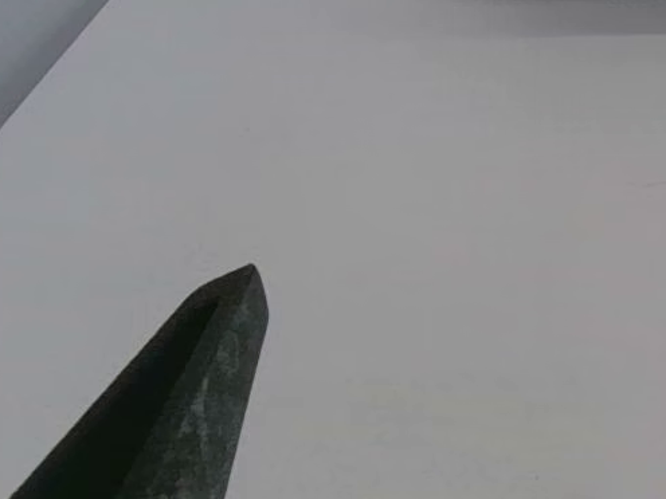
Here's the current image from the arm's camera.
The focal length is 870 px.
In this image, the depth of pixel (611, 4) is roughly 17.0in.
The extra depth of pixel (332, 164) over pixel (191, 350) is 9.6in.
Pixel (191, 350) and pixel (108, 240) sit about 9.2in from each other.
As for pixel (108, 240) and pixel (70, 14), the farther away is pixel (70, 14).
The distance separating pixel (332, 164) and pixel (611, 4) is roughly 7.3in.
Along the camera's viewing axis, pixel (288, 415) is 9.7in out.
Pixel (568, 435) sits 8.7in from the camera.
